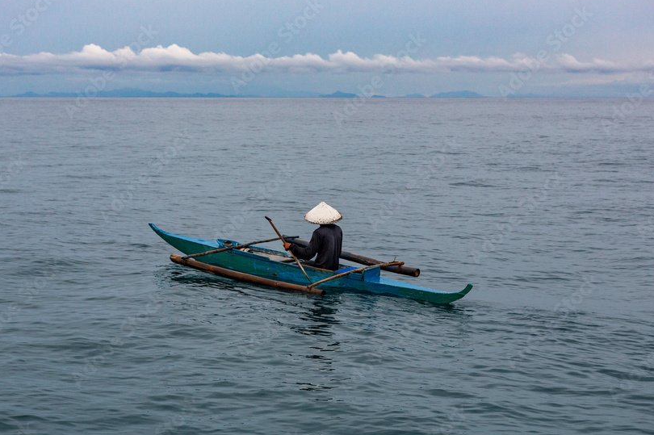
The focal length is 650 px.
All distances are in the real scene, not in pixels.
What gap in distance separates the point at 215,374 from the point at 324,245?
5.23 m

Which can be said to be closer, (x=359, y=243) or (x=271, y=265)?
(x=271, y=265)

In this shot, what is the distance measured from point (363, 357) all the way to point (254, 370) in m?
2.03

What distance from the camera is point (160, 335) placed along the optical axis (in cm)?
1293

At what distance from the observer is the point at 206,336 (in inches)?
506

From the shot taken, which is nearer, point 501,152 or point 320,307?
point 320,307

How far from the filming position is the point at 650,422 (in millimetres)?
9573

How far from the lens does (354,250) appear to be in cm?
2073

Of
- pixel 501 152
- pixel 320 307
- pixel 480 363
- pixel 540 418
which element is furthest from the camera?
pixel 501 152

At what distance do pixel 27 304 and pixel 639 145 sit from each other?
5713 centimetres

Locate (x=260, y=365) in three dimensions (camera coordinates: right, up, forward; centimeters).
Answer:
(-117, -260, 1148)

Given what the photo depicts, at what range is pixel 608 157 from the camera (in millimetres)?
48883

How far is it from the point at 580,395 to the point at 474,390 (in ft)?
5.42

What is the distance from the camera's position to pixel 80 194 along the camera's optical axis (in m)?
30.6

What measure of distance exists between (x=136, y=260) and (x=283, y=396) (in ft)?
33.4

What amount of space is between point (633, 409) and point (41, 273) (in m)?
14.4

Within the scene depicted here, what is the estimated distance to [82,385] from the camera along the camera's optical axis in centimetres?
1046

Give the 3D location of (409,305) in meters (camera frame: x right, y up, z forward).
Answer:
(1.89, -2.00, 14.84)

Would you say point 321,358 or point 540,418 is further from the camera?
point 321,358

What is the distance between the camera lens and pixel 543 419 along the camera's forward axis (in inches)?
376

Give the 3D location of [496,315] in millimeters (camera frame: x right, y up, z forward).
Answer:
(3749, -2154, 14384)

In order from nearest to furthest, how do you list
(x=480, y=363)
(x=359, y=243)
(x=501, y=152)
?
(x=480, y=363), (x=359, y=243), (x=501, y=152)

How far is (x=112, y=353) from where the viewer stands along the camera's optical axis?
11.9 m
